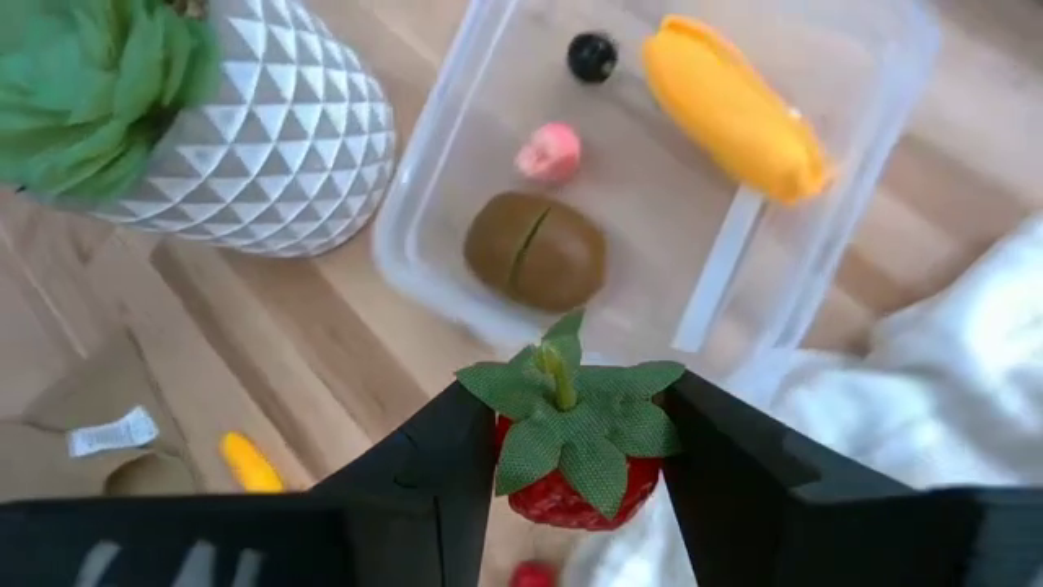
When the white patterned plant pot near x=261, y=147 and the tupperware near x=489, y=132 are compared by distance to the camera, the closer is the white patterned plant pot.
The estimated width of the brown ball near x=535, y=250 is 6 centimetres.
Of the red strawberry near x=572, y=457 and the brown ball near x=535, y=250, nearest the camera position is the red strawberry.
